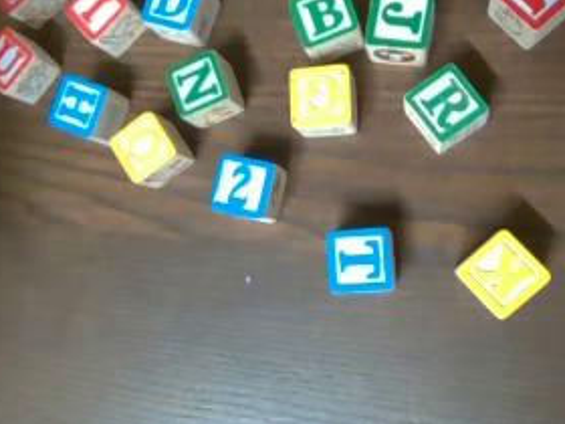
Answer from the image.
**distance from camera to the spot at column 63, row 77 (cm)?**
36.1

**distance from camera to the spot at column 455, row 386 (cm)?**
33.4

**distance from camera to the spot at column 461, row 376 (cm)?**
33.4

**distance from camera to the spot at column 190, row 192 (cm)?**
37.3

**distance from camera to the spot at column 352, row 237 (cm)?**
32.0

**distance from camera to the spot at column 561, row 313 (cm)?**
32.6

